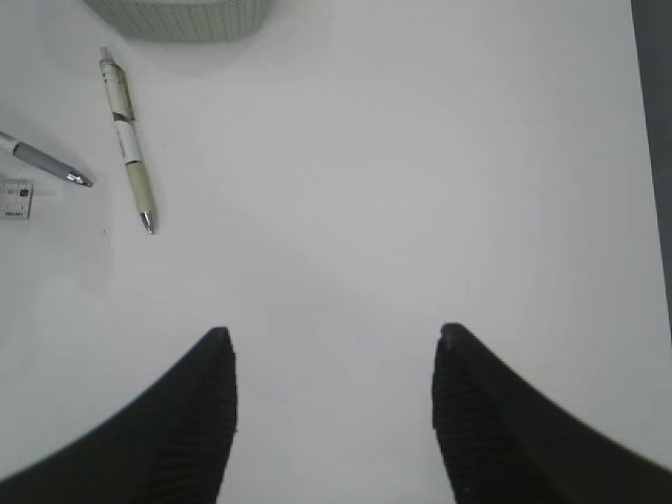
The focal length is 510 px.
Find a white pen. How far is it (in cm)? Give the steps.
Pixel: (112, 72)
Edges: (107, 49), (151, 233)
Apparent size = √((151 − 107)² + (233 − 49)²) = 189 px
True size ≈ 15.1 cm
Distance = focal length × true size ÷ apparent size = 510 × 15.1 ÷ 189 = 40.7 cm
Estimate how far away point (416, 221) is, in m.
0.42
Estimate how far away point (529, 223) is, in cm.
42.7
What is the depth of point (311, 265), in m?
0.40
